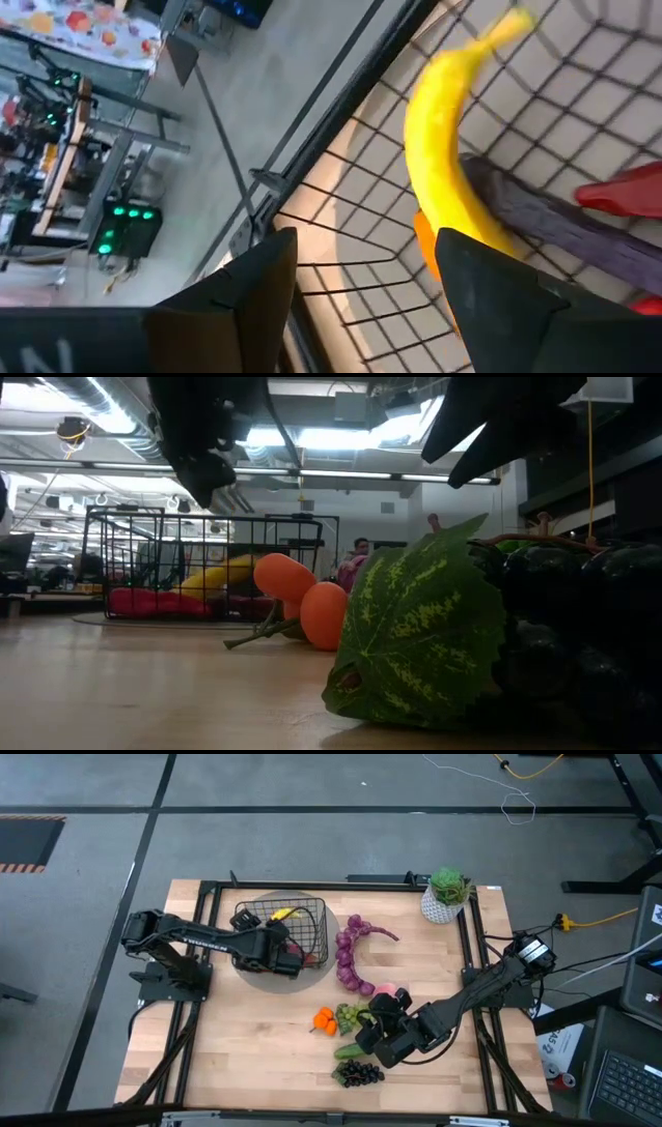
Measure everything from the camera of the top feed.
1. How far does the TCP still need to travel forward to reach the level of the red chilli located at 621,192? I need it in cm. Return JSON.
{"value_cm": 7.6}
2. Determine the left-right offset of the red chilli located at 621,192 from the fingertips. I need it in cm. Return JSON. Positive means right.
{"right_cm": 14.8}
